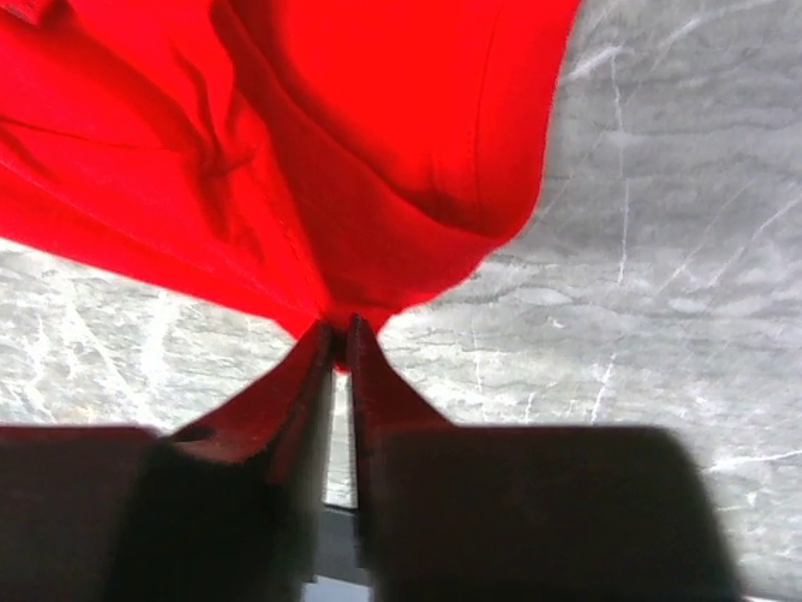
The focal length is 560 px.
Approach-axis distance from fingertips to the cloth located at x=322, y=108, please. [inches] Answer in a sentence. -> That'd be 1.4 inches.
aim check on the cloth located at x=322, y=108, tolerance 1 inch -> no
